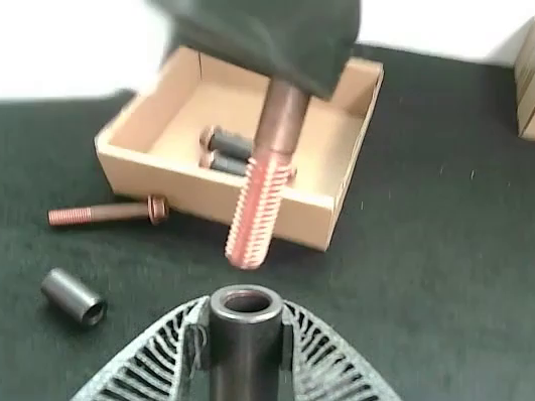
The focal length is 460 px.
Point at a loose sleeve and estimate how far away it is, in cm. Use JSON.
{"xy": [73, 298], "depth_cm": 25.0}
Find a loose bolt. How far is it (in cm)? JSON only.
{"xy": [103, 214], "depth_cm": 30.1}
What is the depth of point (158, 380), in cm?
9.5
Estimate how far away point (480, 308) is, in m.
0.269
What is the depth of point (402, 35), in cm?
43.6
